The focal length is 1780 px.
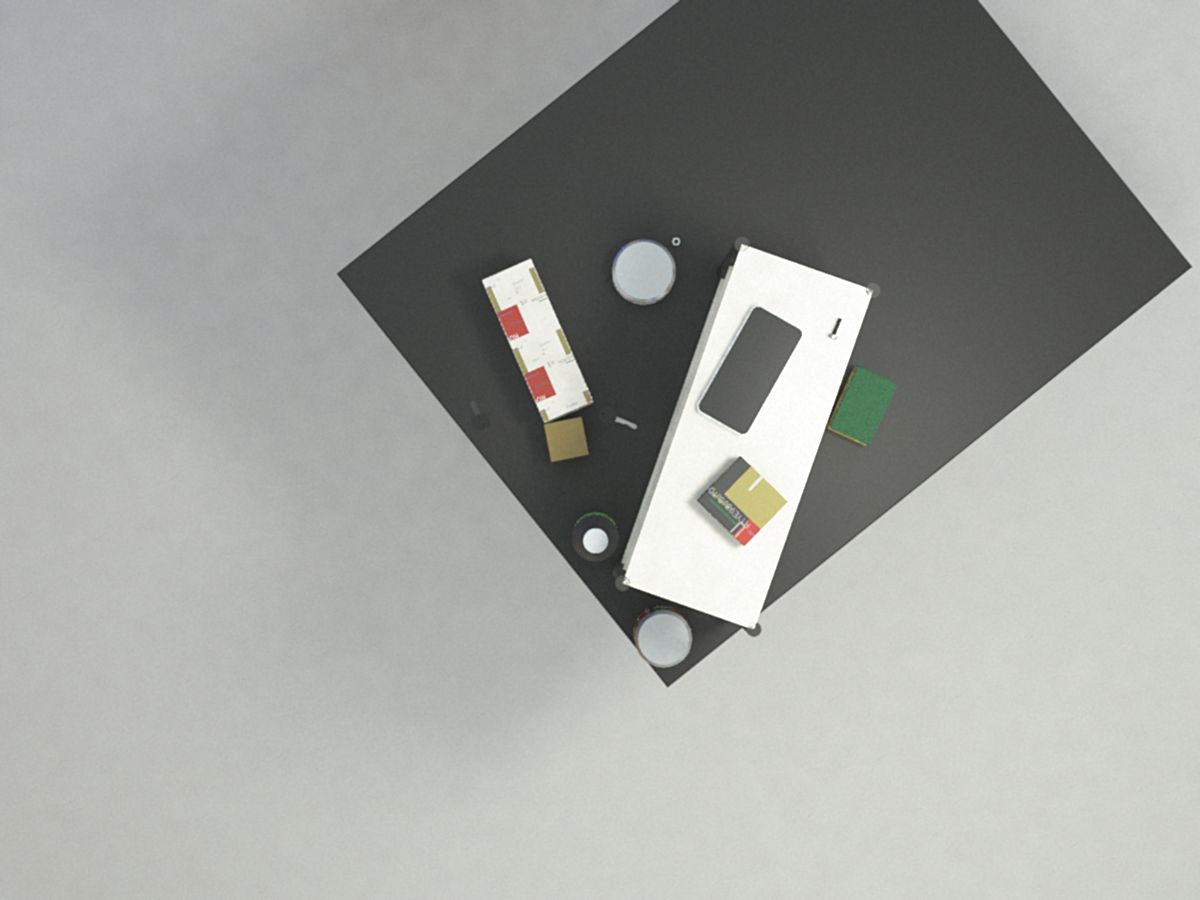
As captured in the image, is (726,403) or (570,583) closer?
(726,403)

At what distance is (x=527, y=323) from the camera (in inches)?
92.34

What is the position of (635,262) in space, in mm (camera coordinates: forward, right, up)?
(2384, 48, 252)

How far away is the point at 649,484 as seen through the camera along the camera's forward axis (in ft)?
7.91

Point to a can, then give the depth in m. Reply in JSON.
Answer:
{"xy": [643, 271], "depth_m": 2.384}

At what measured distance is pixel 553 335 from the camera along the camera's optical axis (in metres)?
2.35

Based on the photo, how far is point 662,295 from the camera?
2.39 meters

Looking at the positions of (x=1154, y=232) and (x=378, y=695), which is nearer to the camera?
(x=1154, y=232)

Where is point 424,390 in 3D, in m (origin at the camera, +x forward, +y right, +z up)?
(3.214, -0.318, 0.108)

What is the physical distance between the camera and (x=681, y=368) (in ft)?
7.93

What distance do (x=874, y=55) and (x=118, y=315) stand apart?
150.4 centimetres

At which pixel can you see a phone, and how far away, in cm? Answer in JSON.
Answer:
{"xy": [750, 370], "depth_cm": 210.3}

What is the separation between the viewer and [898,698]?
3211 mm

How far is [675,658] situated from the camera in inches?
90.71

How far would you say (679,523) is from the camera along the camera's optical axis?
2.11 m

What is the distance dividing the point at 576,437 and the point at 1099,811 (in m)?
1.43

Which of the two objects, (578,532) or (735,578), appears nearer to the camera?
(735,578)

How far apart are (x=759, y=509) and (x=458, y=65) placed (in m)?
1.44

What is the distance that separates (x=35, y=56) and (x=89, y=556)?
2.988 ft
